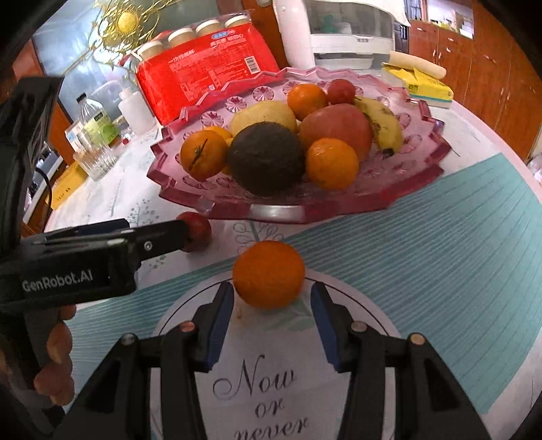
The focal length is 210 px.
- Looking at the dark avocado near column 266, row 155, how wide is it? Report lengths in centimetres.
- 5.2cm
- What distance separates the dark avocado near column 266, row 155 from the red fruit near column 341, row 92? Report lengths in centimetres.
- 11.8cm
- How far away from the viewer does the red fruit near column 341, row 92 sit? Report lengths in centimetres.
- 15.9cm
